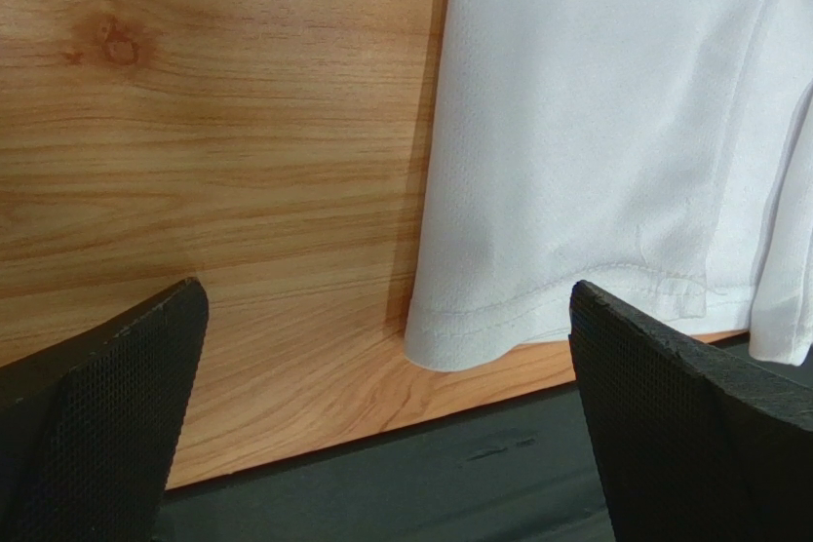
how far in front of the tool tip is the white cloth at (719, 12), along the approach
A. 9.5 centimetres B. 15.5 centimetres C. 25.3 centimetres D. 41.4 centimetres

A. 9.5 centimetres

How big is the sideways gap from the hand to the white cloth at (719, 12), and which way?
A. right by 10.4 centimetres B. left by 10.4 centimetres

A. right by 10.4 centimetres

